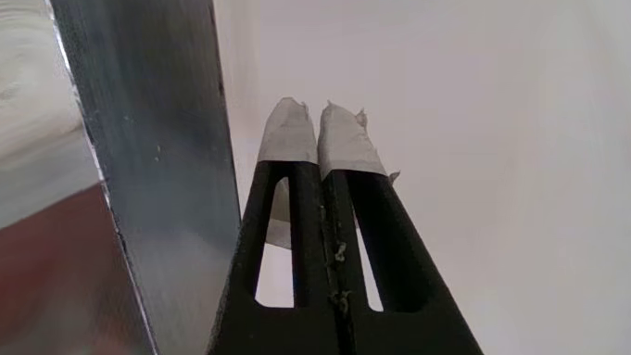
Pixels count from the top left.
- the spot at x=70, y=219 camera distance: 78.8 centimeters
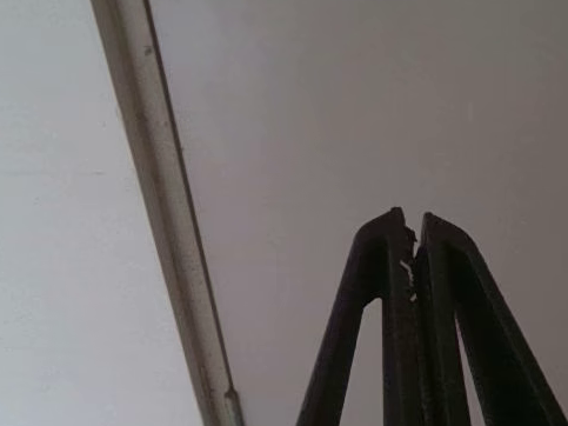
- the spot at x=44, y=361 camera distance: 87.4 centimeters
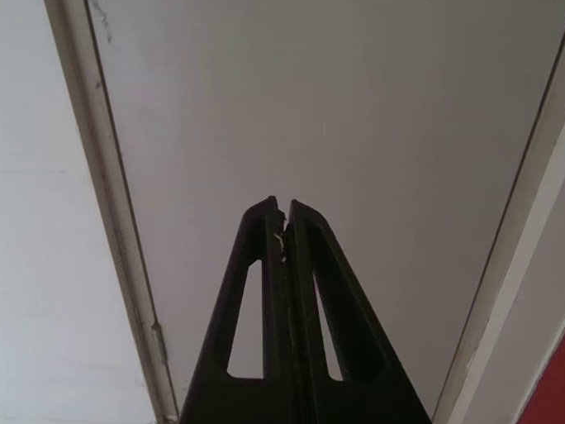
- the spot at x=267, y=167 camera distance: 69.6 centimeters
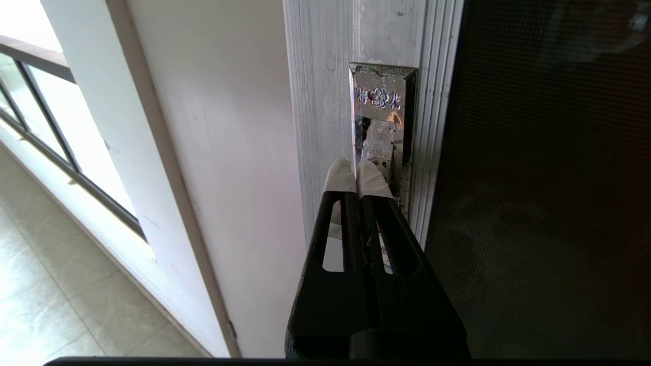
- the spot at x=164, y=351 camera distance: 156.3 centimeters
